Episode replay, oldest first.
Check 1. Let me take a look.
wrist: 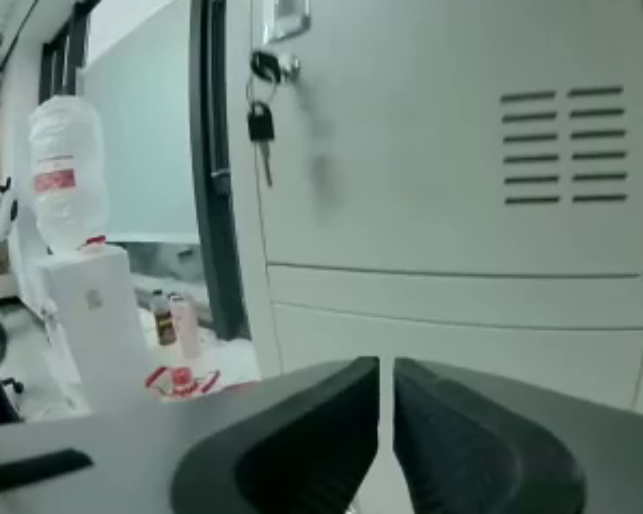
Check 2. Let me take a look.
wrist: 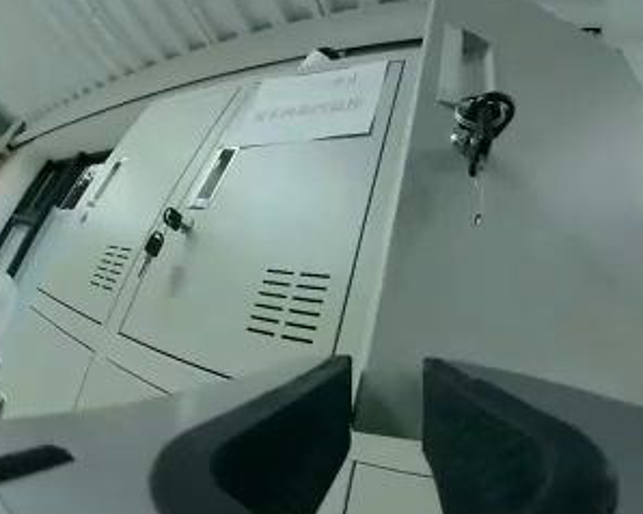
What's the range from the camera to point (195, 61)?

1.723 m.

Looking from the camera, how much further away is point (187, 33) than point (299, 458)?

1.575 m.

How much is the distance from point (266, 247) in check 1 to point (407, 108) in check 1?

0.147 m.

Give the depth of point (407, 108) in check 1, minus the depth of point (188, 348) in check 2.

-0.137 m.

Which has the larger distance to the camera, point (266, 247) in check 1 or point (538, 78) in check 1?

Point (266, 247) in check 1.

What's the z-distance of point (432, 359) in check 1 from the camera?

0.204 m.

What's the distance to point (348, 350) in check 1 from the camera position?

0.239 m.

